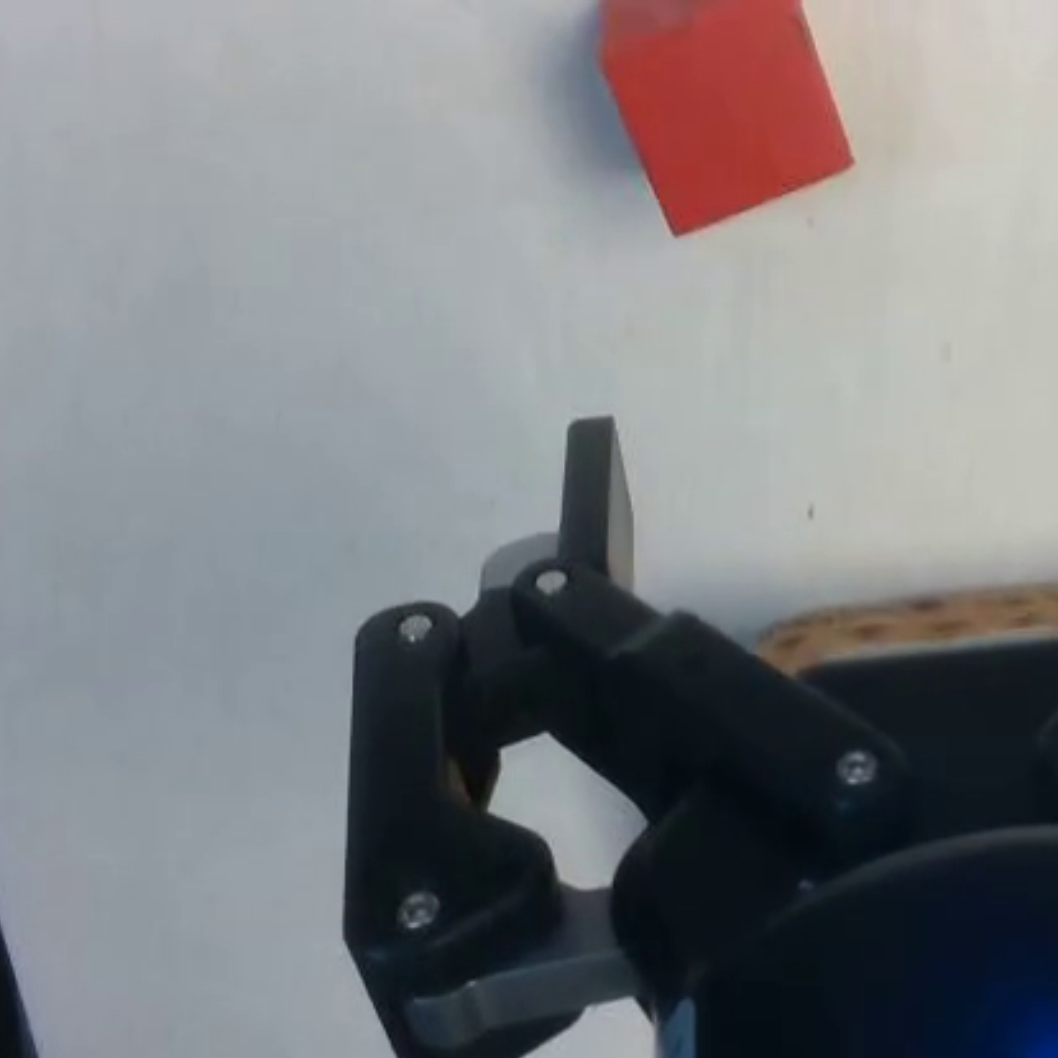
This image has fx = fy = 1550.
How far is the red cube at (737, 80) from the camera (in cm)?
36.5
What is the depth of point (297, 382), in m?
0.468
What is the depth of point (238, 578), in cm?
50.9
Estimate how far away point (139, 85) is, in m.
0.416
